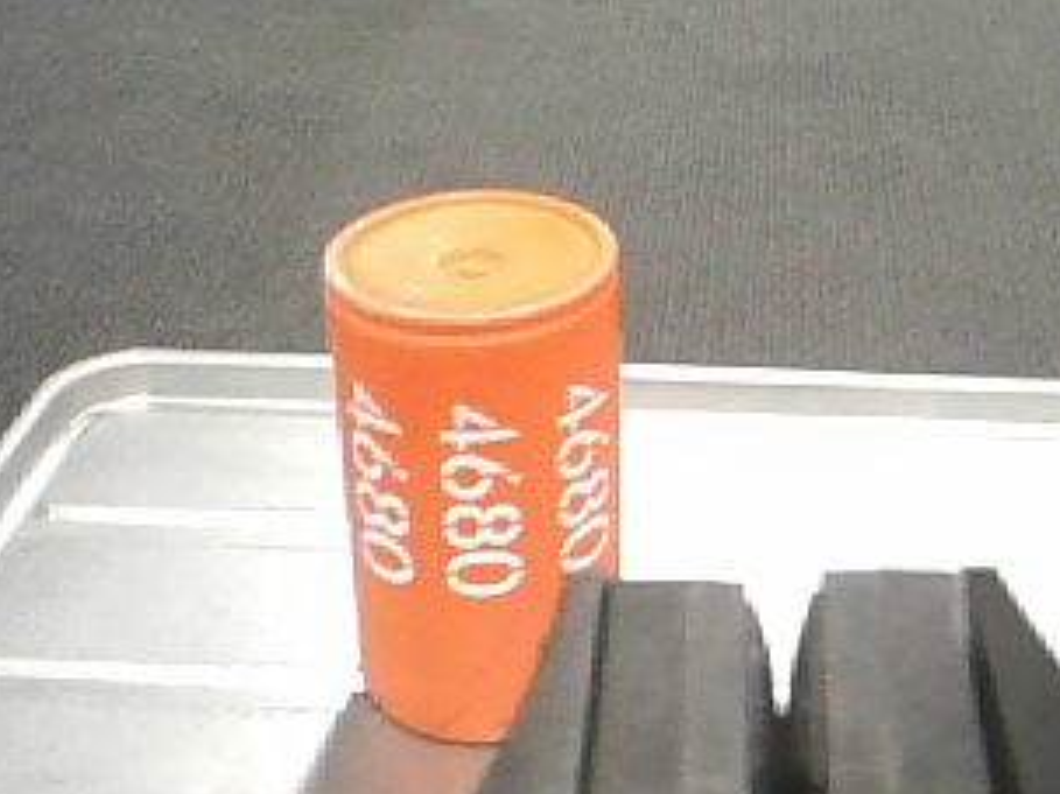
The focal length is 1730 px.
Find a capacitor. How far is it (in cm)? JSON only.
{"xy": [474, 459], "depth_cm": 27.2}
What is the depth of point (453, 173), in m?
0.49
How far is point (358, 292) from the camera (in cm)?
26.6
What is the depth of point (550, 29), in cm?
59.8
